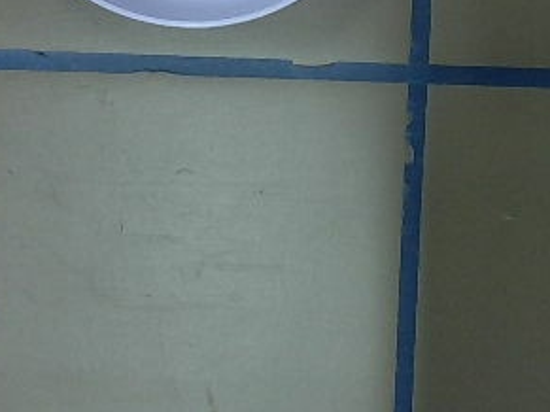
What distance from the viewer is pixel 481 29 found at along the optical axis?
0.427 m

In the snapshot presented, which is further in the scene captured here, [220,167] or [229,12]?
[220,167]

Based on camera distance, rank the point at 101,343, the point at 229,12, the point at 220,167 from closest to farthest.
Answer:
the point at 229,12, the point at 220,167, the point at 101,343

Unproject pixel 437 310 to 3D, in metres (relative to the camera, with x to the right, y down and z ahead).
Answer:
(0.087, 0.056, 0.467)

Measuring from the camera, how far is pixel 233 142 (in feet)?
1.502

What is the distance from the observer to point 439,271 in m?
0.461

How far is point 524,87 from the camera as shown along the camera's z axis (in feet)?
1.417

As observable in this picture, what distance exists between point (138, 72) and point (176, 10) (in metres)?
0.045

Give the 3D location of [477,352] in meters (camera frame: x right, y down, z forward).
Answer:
(0.109, 0.079, 0.470)

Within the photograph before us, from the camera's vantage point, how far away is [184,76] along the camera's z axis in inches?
17.80

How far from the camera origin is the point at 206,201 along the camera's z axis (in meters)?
0.467

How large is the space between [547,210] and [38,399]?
0.295m

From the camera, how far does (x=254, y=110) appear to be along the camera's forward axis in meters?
0.452

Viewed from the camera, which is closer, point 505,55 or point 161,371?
point 505,55

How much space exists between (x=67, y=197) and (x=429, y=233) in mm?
191

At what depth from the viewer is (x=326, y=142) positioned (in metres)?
0.452

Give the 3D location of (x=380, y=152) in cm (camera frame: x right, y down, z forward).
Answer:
(5.5, -2.8, 45.0)

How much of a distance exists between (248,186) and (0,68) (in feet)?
0.456

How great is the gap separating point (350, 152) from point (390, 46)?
58mm

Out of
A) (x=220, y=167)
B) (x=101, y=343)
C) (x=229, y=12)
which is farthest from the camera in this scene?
(x=101, y=343)

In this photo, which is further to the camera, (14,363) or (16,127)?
(14,363)

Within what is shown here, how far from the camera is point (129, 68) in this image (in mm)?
454

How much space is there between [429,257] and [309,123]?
96 mm
